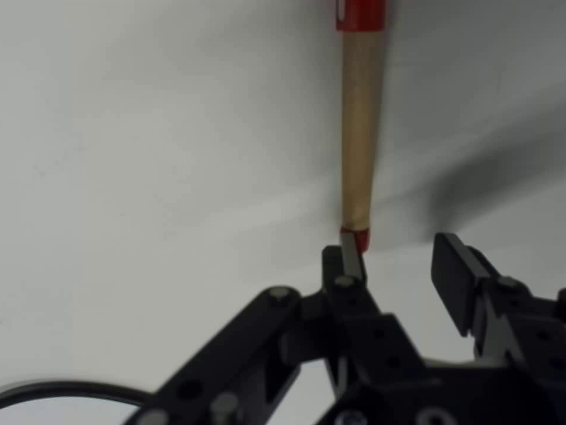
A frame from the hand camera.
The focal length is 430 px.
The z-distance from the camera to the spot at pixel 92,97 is 7 inches.
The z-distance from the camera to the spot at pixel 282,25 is 6 inches.
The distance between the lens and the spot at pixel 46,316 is 9 inches.
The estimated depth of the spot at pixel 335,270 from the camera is 6 inches.
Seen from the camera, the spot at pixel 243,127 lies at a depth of 7 inches.
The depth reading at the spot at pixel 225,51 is 6 inches.
